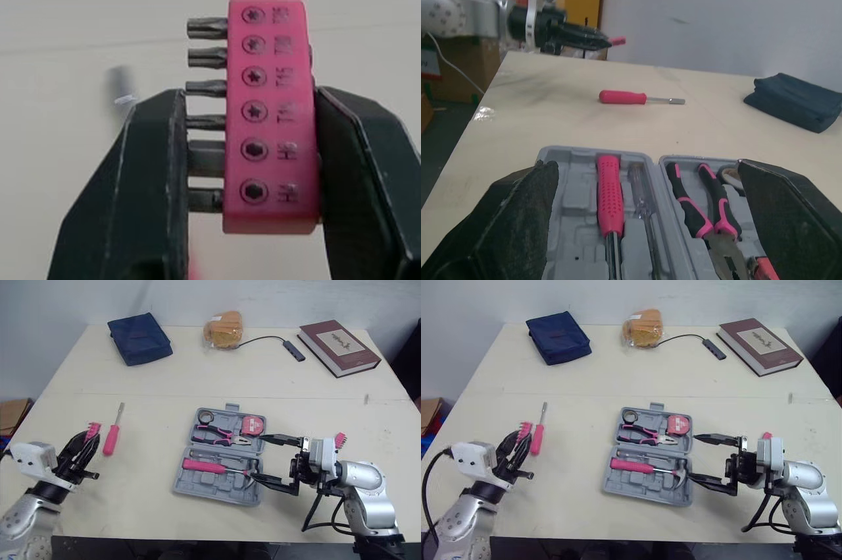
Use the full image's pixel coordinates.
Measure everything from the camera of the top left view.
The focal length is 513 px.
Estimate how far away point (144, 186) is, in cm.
6.5
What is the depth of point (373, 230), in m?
0.06
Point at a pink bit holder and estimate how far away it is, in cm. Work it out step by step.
Pixel: (271, 119)
Endpoints: (226, 116), (314, 116)
Apparent size = 314 − 226 = 88 px
Actual size ≈ 1.5 cm
Distance = focal length × actual size ÷ apparent size = 513 × 1.5 ÷ 88 = 8.7 cm
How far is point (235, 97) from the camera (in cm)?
9.0
